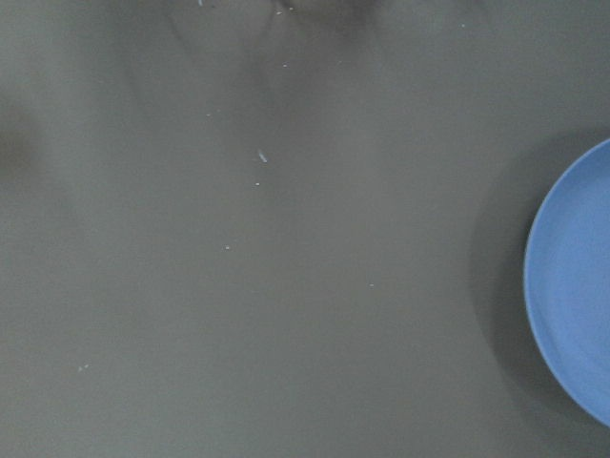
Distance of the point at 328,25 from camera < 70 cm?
yes
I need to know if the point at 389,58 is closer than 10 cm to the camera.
no
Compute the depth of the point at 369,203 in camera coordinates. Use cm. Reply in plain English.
Around 33.0 cm.
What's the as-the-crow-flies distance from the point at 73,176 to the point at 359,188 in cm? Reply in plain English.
21.1 cm
